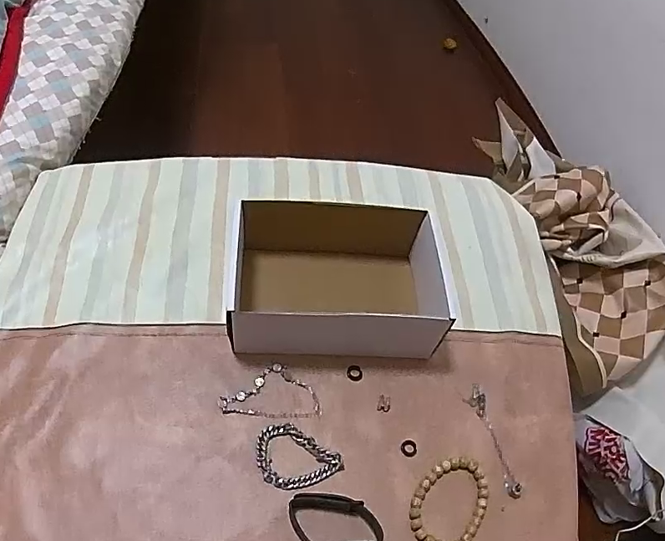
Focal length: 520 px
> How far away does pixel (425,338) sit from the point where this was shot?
about 0.42 meters
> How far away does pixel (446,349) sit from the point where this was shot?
about 0.46 meters
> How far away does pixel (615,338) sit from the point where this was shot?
about 0.79 meters
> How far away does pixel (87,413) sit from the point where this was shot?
about 0.37 meters
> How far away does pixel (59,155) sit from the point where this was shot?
about 0.59 meters
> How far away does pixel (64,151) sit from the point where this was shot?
about 0.60 meters
